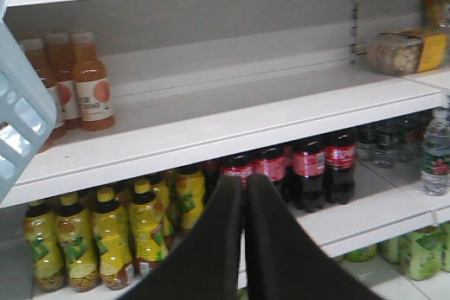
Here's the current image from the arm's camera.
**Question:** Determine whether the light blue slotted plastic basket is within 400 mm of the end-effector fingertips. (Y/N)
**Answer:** Y

